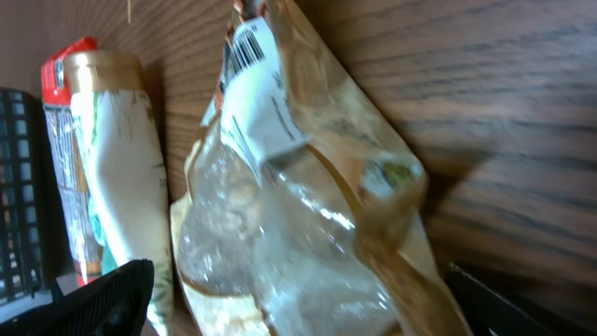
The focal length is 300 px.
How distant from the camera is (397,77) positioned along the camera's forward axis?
0.10 meters

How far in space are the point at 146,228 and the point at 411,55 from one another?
0.20 meters

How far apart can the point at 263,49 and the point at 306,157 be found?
0.04 metres

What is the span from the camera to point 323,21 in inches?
4.88

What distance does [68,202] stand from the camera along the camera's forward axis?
1.030 feet

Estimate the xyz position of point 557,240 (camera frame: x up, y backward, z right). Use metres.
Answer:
(-0.020, -0.079, 0.069)

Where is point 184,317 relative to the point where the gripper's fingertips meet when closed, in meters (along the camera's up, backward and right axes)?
(-0.085, -0.143, -0.088)

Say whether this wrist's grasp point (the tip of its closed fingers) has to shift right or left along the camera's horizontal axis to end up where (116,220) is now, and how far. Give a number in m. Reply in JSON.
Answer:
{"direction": "left", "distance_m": 0.122}

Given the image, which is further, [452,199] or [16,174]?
[16,174]

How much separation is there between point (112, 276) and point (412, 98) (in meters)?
0.10

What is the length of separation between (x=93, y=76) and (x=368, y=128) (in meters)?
0.20

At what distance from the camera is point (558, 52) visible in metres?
0.08

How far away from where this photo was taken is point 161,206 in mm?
231

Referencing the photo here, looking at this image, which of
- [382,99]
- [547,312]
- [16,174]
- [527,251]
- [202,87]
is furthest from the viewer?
[16,174]

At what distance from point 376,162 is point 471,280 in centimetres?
4.1

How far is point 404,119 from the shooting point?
10.5 cm

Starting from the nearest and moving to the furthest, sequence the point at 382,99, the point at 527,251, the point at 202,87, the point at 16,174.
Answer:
the point at 527,251 < the point at 382,99 < the point at 202,87 < the point at 16,174

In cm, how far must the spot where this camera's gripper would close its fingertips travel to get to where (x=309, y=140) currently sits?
4.3

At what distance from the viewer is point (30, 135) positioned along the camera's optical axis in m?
0.49

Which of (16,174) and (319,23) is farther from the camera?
(16,174)

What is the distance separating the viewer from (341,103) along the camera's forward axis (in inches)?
4.16

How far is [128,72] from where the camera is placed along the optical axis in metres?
0.22

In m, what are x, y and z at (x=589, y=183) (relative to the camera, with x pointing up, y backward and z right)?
(-0.004, -0.074, 0.073)

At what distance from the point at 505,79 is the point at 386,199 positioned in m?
0.05

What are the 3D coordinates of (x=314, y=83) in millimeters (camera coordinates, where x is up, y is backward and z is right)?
(29, -105, 7)

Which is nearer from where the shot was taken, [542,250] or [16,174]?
[542,250]

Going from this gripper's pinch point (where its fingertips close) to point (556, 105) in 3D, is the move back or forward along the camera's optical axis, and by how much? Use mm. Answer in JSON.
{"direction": "back", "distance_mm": 17}
